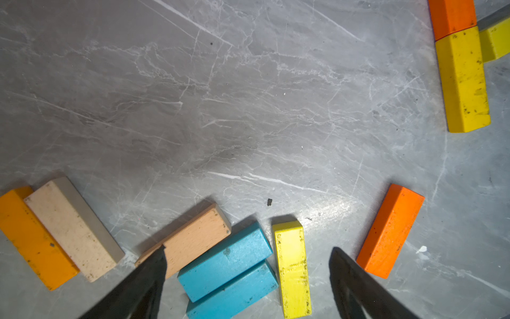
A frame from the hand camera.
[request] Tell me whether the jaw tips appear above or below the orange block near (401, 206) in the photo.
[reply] Below.
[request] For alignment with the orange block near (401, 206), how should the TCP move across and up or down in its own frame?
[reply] Right by 15.4 centimeters; down by 3.6 centimeters.
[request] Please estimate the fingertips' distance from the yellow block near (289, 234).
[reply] About 8.9 centimeters.
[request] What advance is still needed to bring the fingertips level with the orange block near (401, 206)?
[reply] About 7.7 centimeters.
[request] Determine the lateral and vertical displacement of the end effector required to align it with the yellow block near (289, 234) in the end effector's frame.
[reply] Right by 3.9 centimeters; down by 5.3 centimeters.
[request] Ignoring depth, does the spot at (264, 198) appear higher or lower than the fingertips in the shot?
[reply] Higher.
